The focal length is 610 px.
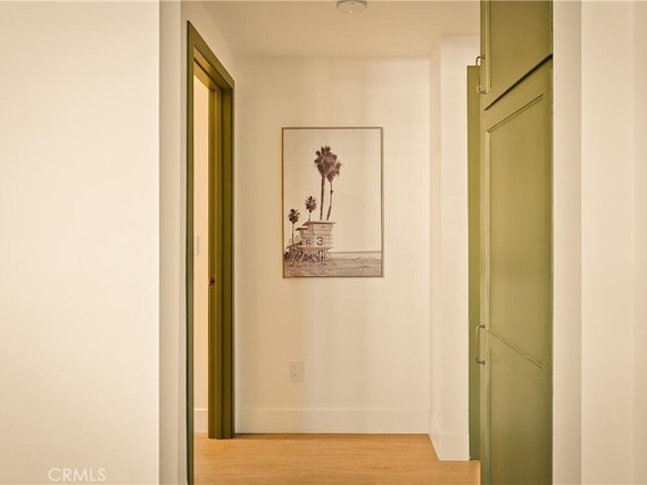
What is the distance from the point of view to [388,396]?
3848 millimetres

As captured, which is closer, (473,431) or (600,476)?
(600,476)

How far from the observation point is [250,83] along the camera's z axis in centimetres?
383

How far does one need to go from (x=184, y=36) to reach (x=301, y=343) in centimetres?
200

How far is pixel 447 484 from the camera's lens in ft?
10.1

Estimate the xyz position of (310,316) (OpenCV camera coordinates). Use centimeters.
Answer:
(-8, 46, 385)

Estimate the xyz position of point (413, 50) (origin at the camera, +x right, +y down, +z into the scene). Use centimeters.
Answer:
(54, -114, 365)

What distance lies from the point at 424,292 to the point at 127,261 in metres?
2.59

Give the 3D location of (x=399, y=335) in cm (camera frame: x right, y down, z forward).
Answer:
(48, 58, 384)

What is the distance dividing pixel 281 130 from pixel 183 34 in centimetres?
128

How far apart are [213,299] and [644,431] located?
2.72 meters

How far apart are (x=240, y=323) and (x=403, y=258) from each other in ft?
3.60

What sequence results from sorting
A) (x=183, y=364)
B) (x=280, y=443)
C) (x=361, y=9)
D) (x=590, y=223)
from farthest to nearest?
(x=280, y=443) > (x=361, y=9) > (x=183, y=364) > (x=590, y=223)

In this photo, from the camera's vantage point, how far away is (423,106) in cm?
381

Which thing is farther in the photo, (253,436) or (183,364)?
(253,436)

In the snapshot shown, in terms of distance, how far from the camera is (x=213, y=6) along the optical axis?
296 centimetres

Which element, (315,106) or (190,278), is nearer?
(190,278)

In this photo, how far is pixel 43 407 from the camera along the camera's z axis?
59.5 inches

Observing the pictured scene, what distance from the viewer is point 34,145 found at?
1.50m

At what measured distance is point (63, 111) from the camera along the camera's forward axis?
4.94 feet

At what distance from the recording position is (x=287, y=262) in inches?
151

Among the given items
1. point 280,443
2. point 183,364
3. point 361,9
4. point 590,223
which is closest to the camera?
point 590,223

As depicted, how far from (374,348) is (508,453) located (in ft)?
6.37
